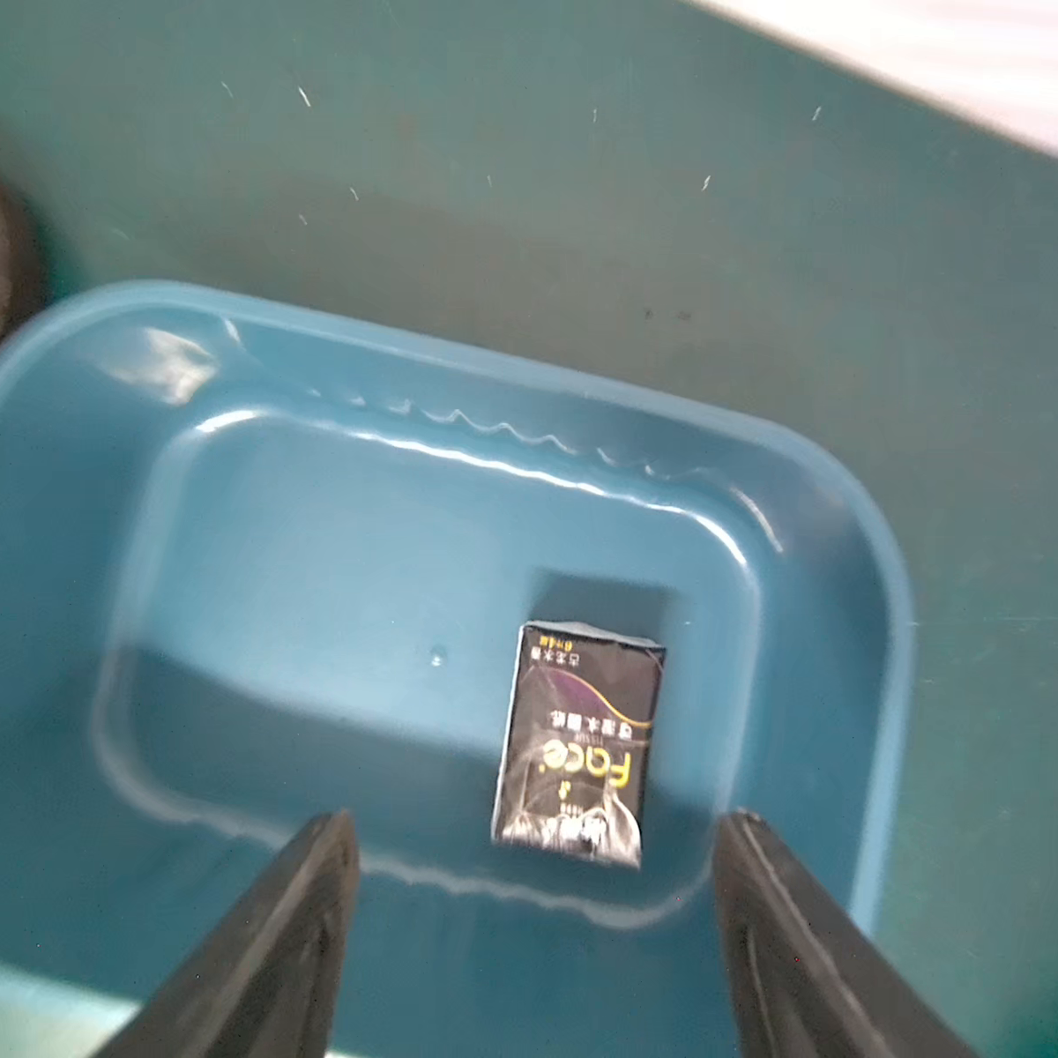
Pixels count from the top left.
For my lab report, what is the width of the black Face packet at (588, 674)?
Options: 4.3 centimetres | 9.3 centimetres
4.3 centimetres
